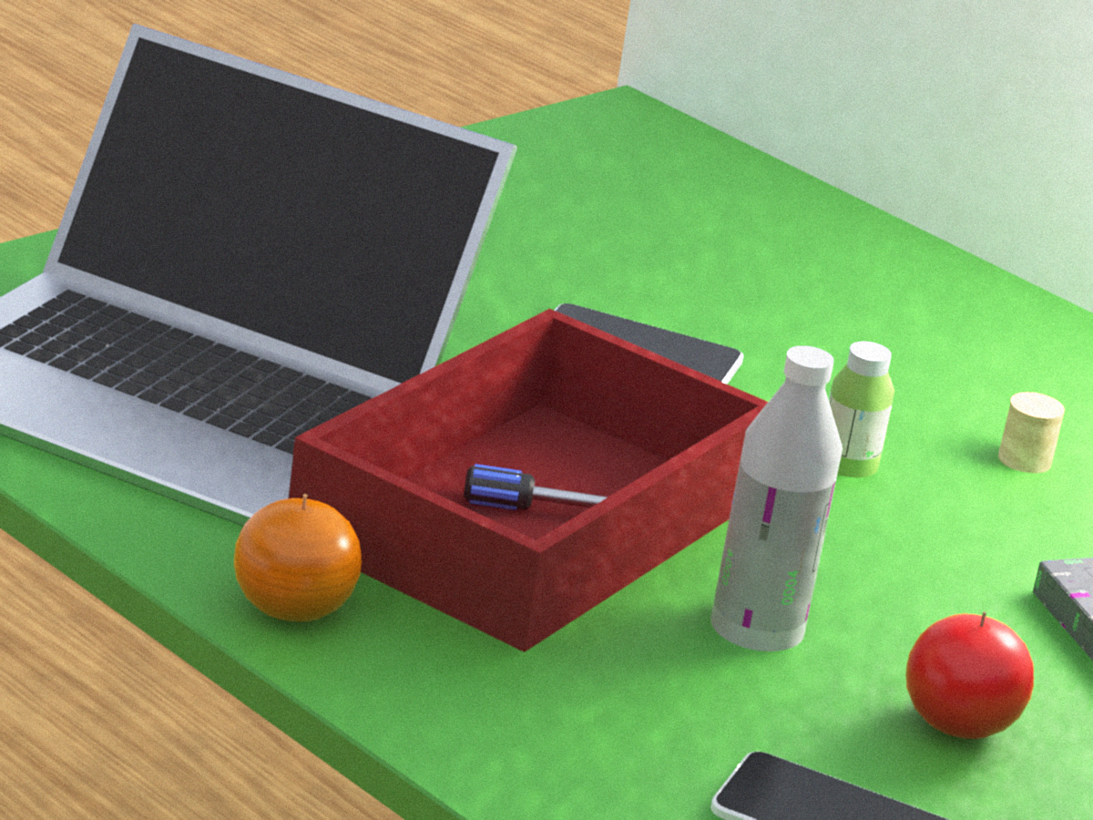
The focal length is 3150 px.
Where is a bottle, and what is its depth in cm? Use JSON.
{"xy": [780, 511], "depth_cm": 202.6}
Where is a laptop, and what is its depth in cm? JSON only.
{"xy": [239, 272], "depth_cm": 234.9}
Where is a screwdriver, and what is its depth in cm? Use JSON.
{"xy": [515, 490], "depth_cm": 217.5}
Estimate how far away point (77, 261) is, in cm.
239.2
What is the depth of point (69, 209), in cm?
240.1
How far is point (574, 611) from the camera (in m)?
2.07
